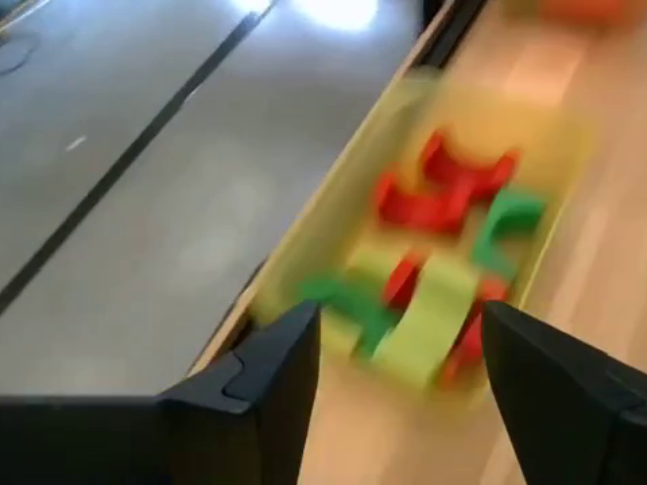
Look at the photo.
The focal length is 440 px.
Operator: Depth ordering question: the spot at (170, 342) in front of the spot at (55, 99) relative to the camera? Reply YES or NO.
Robot: YES.
Operator: Depth order question: does the spot at (241, 311) come after the spot at (104, 387) going away from the camera? Reply YES or NO.
Robot: NO.
Operator: Depth of the spot at (185, 302) from the viewer in feet?
Robot: 4.1ft.
